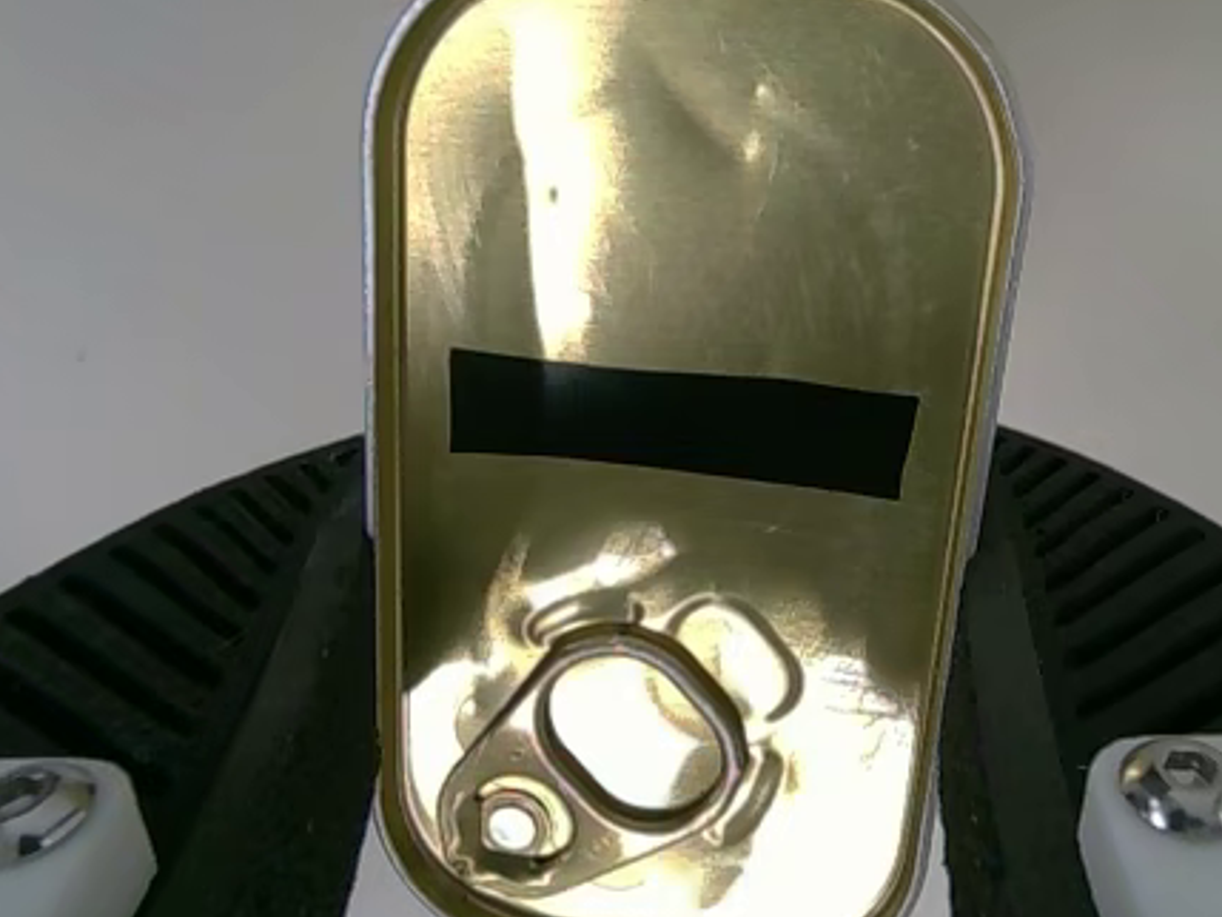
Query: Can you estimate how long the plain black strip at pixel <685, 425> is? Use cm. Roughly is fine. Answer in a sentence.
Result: The longest side of the plain black strip at pixel <685, 425> is approximately 4 centimetres.
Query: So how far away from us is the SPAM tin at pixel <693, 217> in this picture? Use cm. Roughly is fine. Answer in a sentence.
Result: The camera is separated from the SPAM tin at pixel <693, 217> by 9 centimetres.
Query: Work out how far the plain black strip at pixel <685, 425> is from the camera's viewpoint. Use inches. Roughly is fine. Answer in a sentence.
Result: From the lens, the plain black strip at pixel <685, 425> is about 4 inches away.
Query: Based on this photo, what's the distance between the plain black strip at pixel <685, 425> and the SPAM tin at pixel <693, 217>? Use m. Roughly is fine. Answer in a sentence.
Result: The vector from the plain black strip at pixel <685, 425> to the SPAM tin at pixel <693, 217> has a length of 0.02 metres.
